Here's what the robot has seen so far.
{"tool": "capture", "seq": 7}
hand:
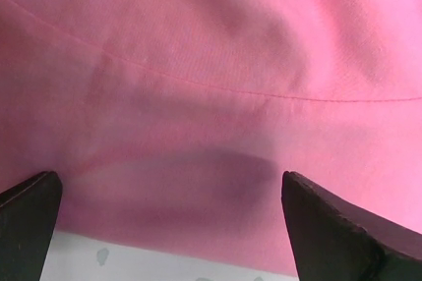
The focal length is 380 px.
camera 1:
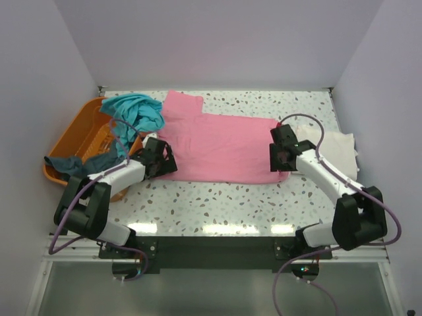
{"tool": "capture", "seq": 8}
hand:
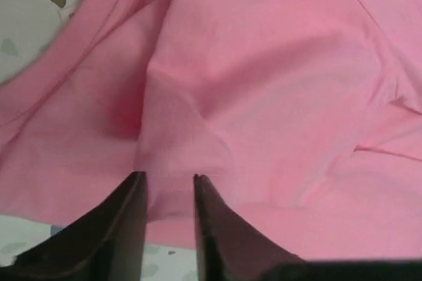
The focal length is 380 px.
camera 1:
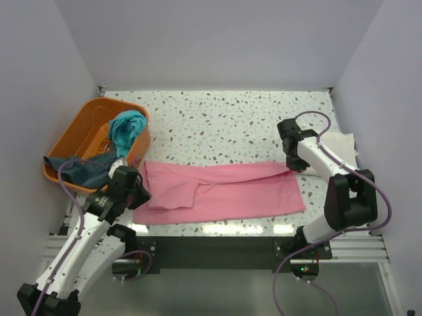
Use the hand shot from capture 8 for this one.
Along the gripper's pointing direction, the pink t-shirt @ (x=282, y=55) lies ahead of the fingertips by 0.095 m.
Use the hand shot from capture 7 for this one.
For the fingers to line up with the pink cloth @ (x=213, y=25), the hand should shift 0.017 m right.
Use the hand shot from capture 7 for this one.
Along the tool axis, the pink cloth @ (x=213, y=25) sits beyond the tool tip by 0.042 m.
